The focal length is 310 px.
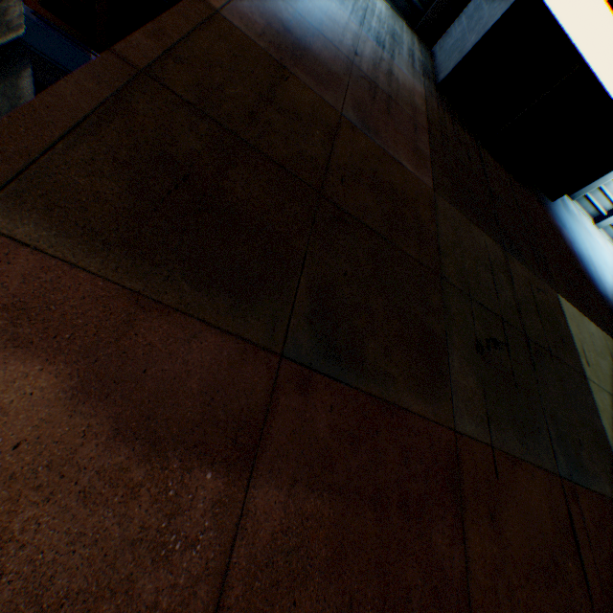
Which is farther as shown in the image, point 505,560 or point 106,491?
point 505,560

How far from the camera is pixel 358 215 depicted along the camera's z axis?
280 centimetres

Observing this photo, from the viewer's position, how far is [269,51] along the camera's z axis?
3.15m

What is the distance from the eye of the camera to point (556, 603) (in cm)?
216

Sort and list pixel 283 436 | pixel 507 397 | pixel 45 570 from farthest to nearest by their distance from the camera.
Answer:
pixel 507 397
pixel 283 436
pixel 45 570

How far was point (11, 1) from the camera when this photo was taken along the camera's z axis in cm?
804

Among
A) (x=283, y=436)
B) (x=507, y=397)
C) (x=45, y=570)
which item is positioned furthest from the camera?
(x=507, y=397)

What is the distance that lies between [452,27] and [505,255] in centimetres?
630

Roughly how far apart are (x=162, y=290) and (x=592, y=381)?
561 centimetres

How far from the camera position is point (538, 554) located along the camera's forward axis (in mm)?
2268

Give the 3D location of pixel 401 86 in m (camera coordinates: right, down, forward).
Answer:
(1.58, -3.64, 5.07)

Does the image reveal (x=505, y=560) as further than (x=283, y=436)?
Yes

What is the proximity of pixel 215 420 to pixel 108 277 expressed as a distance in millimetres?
838

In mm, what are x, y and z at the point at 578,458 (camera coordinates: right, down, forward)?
(2822, 1578, 3186)

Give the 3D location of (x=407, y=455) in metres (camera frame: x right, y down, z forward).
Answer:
(0.65, 0.96, 1.98)

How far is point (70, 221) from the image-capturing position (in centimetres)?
145

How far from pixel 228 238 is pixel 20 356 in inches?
44.7

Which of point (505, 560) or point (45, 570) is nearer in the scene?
point (45, 570)

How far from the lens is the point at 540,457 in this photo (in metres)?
2.81

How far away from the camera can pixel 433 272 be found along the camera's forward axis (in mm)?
3123

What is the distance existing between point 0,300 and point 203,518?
46.5 inches

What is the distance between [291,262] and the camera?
211 centimetres

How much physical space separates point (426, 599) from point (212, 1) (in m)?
4.92
